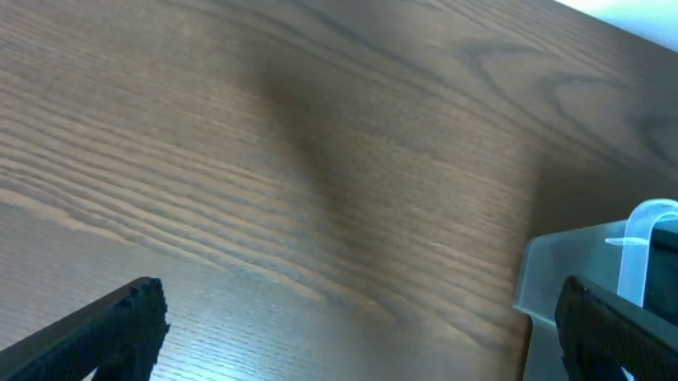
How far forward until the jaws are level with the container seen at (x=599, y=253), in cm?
14.1
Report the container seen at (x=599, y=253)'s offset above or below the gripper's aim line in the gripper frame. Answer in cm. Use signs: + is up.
-10.4
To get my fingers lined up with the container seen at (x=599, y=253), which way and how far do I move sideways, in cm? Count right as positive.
16.1
